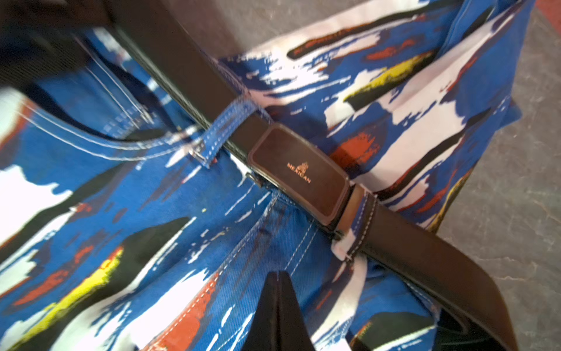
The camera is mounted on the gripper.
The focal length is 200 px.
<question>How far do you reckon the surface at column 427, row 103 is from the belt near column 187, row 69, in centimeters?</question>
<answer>roughly 20.6 cm</answer>
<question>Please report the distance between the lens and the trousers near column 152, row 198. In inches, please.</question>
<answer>Around 4.9 in.</answer>
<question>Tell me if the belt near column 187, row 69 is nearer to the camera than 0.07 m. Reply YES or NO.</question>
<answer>NO</answer>
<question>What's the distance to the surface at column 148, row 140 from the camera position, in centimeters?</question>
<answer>Around 12.4 cm.</answer>
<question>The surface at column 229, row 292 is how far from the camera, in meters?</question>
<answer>About 0.129 m from the camera.</answer>
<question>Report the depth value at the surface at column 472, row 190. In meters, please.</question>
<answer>That's 0.235 m.</answer>
